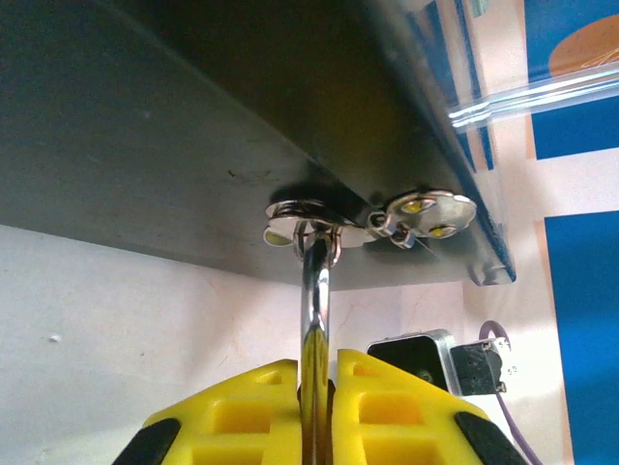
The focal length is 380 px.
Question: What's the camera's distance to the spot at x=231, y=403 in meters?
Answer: 0.070 metres

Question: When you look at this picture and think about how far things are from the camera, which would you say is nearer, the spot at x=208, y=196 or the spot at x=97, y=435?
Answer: The spot at x=208, y=196

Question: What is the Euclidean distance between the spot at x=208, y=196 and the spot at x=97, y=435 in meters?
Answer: 0.072 metres

